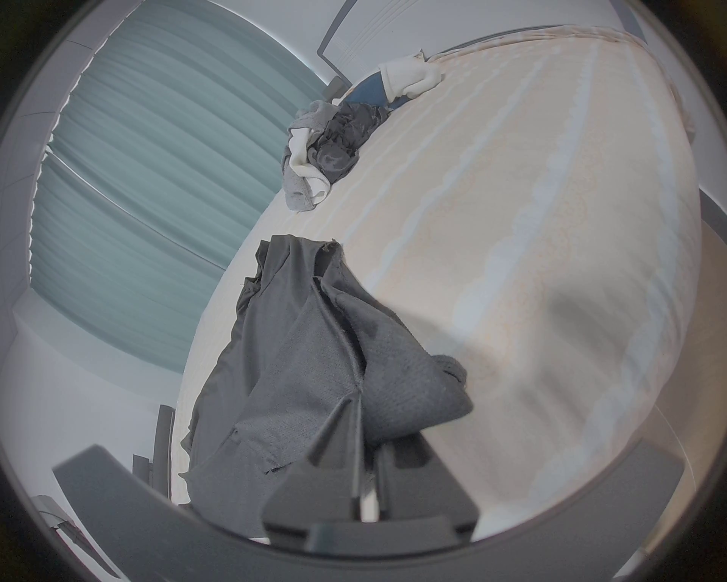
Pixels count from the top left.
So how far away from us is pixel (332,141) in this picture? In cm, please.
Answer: 31.6 cm.
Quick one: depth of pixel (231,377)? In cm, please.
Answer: 24.9 cm.
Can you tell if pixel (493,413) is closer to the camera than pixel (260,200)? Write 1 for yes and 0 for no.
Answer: 1
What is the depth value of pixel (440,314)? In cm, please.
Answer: 9.9 cm.
